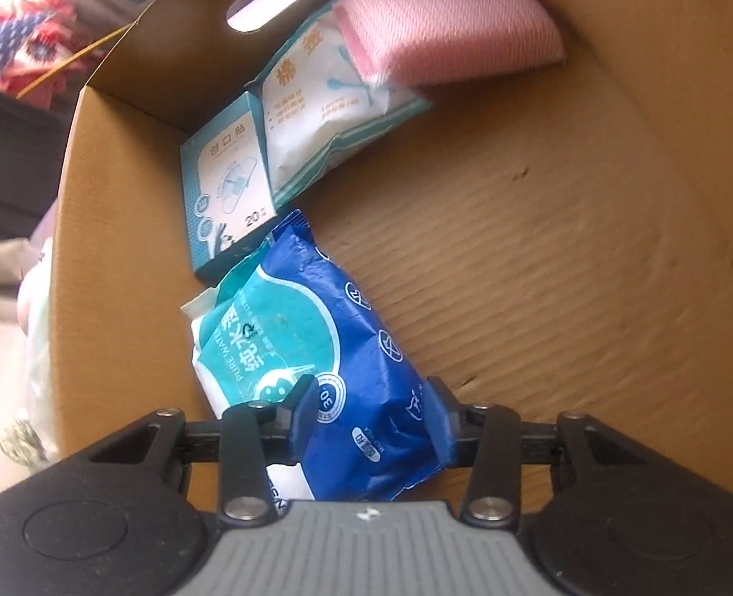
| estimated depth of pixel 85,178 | 7.8 inches |
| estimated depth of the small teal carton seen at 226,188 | 9.7 inches |
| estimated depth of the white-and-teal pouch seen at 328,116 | 7.8 inches |
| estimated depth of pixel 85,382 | 6.2 inches |
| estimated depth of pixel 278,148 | 8.6 inches |
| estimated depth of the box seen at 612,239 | 6.1 inches |
